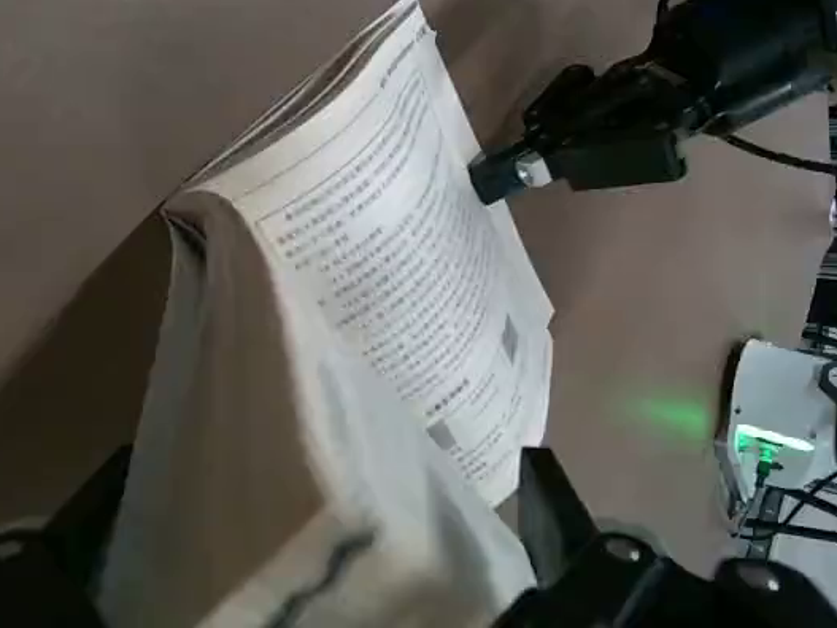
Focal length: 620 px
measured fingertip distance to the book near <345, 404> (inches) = 0.6
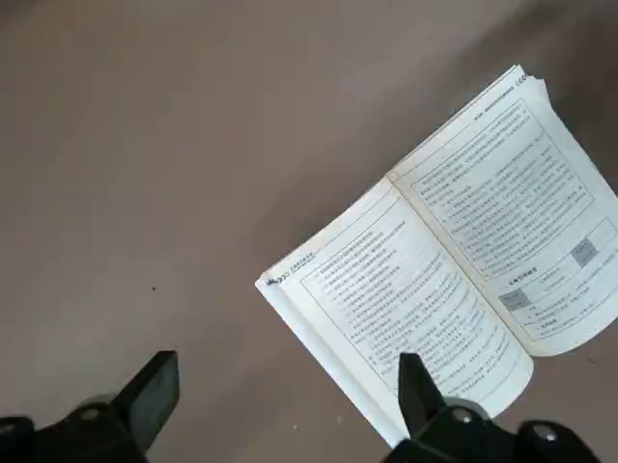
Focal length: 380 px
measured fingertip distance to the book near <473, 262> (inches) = 10.1
